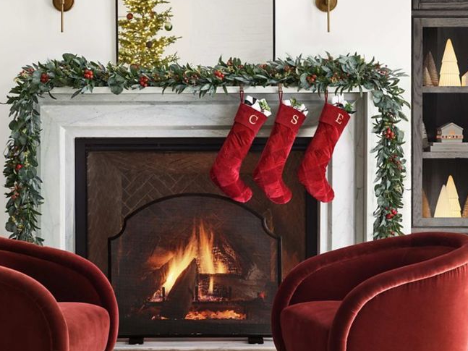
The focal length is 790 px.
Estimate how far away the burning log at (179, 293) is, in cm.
442.2
